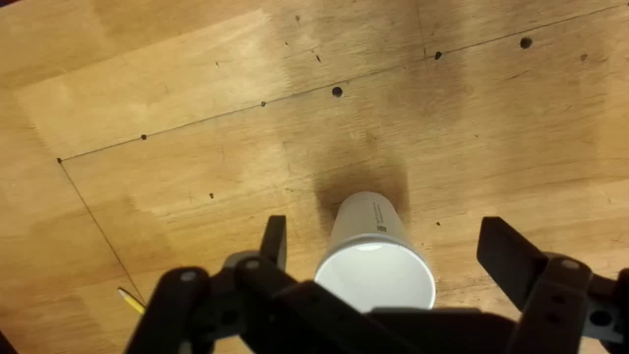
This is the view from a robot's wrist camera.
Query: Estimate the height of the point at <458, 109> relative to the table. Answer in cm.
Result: About 0.0 centimetres.
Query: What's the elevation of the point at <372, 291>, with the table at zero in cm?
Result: About 7.6 centimetres.
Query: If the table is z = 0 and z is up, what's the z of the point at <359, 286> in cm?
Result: About 7.1 centimetres.
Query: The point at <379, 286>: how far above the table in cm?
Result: About 7.5 centimetres.
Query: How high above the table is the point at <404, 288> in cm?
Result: About 8.9 centimetres.
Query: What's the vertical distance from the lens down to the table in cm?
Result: About 33.0 centimetres.
